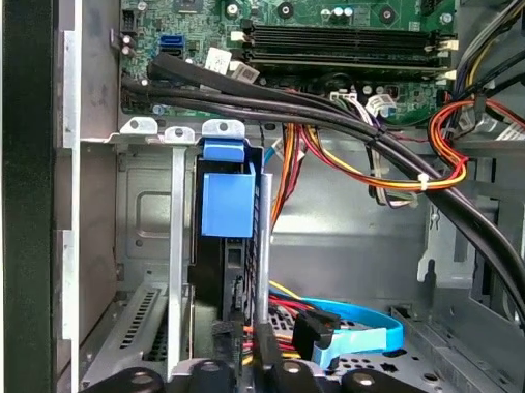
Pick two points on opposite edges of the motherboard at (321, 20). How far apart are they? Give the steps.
Physical span ≈ 24.2 cm
Opposite edges: (122, 14), (453, 24)
Span in the image = √((453 − 122)² + (24 − 14)²) = 331 px
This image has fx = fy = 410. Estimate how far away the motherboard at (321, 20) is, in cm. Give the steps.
Depth = focal length × physical span / span in the image = 410 × 24.2 / 331 = 30.0 cm
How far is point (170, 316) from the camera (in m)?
0.175
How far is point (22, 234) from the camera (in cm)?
15.2
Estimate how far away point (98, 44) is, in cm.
25.9
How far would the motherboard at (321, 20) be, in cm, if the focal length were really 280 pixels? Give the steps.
Depth = focal length × physical span / span in the image = 280 × 24.2 / 331 = 20.5 cm
